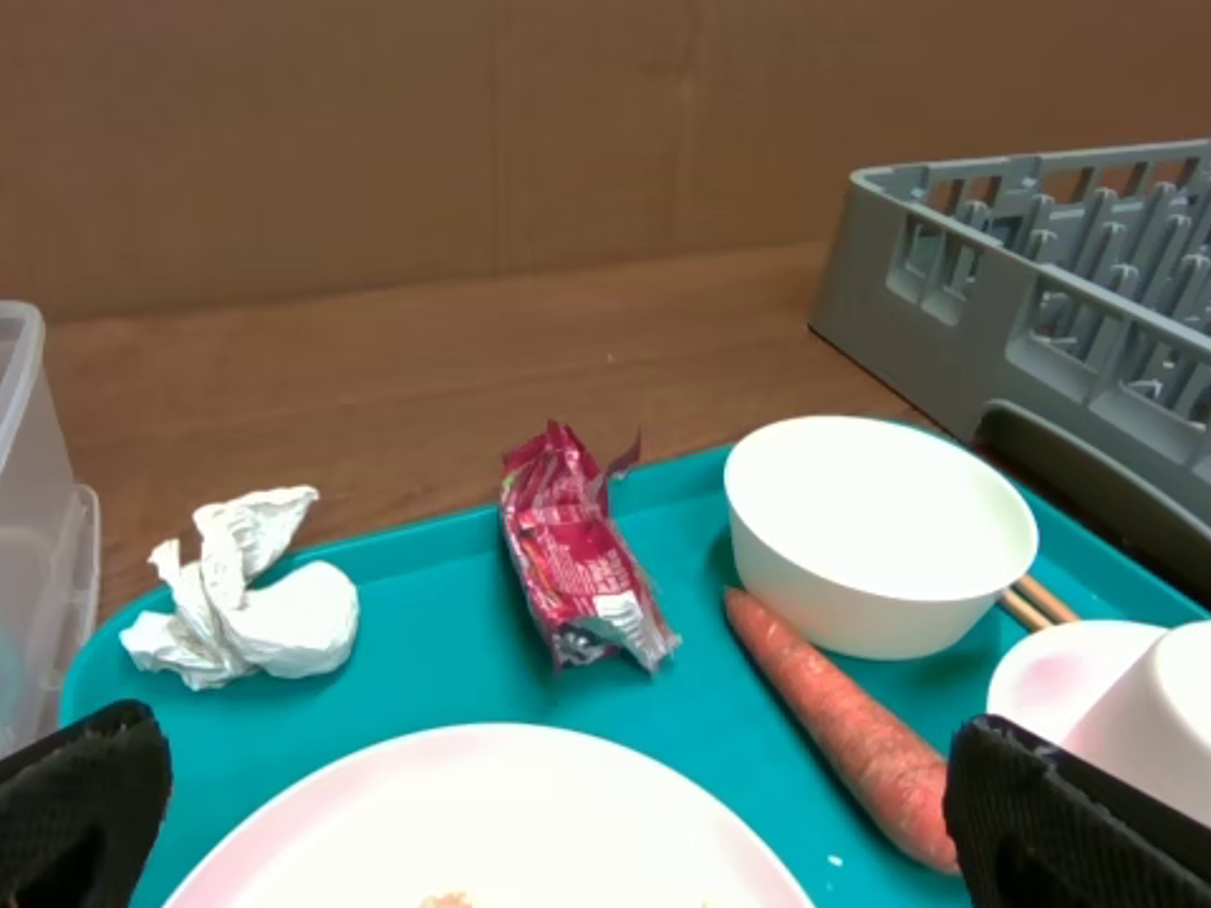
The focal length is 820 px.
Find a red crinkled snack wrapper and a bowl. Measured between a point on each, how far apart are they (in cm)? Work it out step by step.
Red crinkled snack wrapper: at (589, 591), depth ≈ 33.2 cm
Bowl: at (886, 533), depth ≈ 34.9 cm
Difference across the image ≈ 13.0 cm
Depth difference = 34.9 - 33.2 = 1.7 cm
Straight-line distance = √(difference across the image² + depth difference²) = √(13.0² + 1.7²) = 13.1 cm
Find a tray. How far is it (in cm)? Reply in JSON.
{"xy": [447, 667], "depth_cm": 31.1}
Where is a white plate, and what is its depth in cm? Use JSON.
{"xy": [520, 815], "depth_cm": 25.0}
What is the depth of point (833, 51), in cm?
62.9
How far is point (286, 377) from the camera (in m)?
0.499
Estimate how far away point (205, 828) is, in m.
0.254
